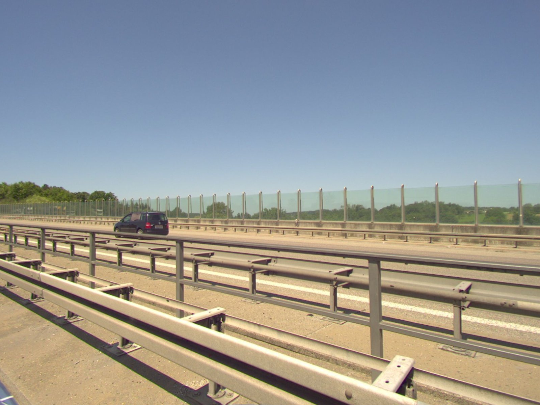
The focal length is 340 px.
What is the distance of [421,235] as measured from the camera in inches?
813

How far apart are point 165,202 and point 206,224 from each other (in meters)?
8.63

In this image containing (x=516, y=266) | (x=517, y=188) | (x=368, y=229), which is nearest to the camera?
(x=516, y=266)

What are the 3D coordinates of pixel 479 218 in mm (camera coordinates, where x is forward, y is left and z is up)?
(20171, -11891, -904)

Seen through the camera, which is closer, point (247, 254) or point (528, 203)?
point (247, 254)

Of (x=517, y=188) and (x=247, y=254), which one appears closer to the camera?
(x=247, y=254)

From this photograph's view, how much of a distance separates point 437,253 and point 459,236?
5606 millimetres

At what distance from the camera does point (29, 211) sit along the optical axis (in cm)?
6887

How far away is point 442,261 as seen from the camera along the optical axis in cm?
1216

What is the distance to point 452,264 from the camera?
10.8m

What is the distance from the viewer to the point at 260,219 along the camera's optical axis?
29.8 m

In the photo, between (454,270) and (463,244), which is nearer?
(454,270)

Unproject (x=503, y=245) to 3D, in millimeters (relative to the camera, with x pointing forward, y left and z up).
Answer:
(18784, -12313, -2235)

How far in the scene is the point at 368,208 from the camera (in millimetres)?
23799

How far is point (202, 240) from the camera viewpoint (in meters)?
20.6

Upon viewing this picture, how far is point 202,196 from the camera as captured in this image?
1376 inches

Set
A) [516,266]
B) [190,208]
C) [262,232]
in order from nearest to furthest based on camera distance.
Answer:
1. [516,266]
2. [262,232]
3. [190,208]

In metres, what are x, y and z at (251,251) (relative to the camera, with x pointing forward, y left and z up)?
(14.01, 0.79, -1.98)

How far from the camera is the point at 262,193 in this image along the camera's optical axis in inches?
1186

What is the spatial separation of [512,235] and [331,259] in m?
12.0

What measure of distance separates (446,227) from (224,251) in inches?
569

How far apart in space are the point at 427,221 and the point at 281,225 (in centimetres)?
1092

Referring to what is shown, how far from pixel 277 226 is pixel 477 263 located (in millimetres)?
16569
